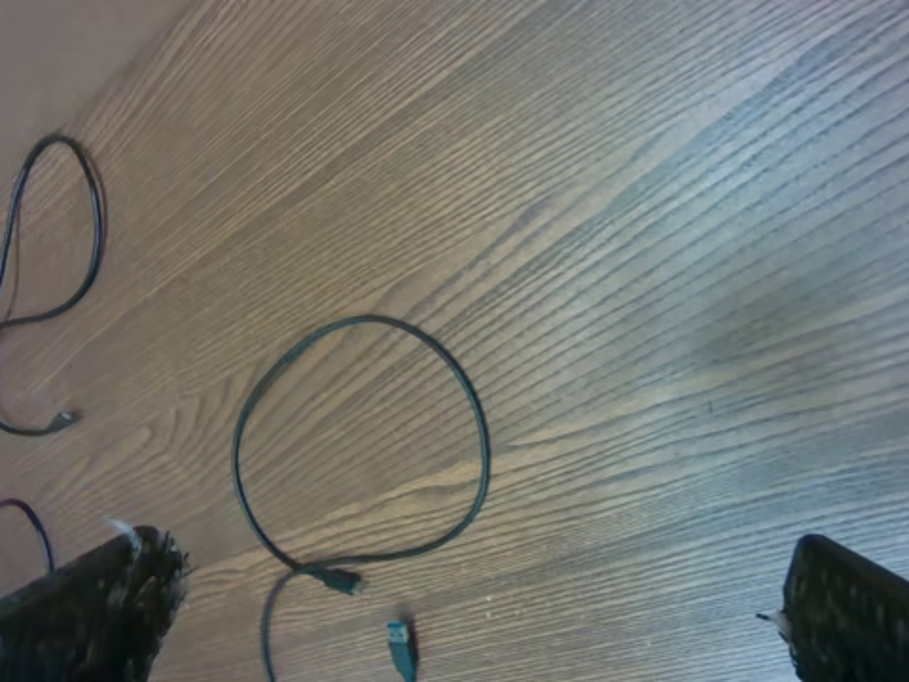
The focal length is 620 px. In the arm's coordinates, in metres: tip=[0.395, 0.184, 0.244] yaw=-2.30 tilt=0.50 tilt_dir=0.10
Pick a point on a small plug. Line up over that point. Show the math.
Small plug: at (402, 643)
Going straight down, the gripper lands at: (669, 361)
Error right in the picture ≈ -0.162 m
Error up in the picture ≈ -0.196 m
Picture right, in the arm's axes = (cos(yaw), sin(yaw)) = (cos(-2.30), sin(-2.30)) = (-0.666, -0.746)
Picture up, in the arm's axes = (-sin(yaw), cos(yaw)) = (0.746, -0.666)
Move = error right · picture right + error up · picture up = -0.162 · (-0.666, -0.746) + (-0.196) · (0.746, -0.666) = (-0.038, 0.251) m
Goal = tip + move = (0.395, 0.184) + (-0.038, 0.251) = (0.357, 0.435) m
Length of the move = √((-0.038)² + 0.251²) = 0.254 m
Already lined up (within 0.02 m)? 0.254 ≥ 0.02, so no
